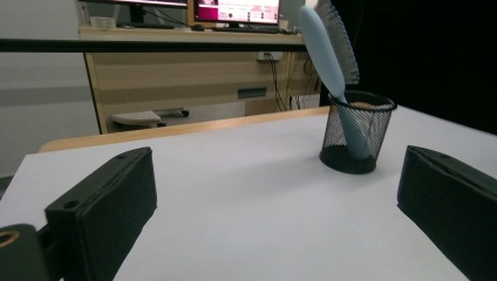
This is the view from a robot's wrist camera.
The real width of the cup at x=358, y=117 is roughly 7.5 cm.
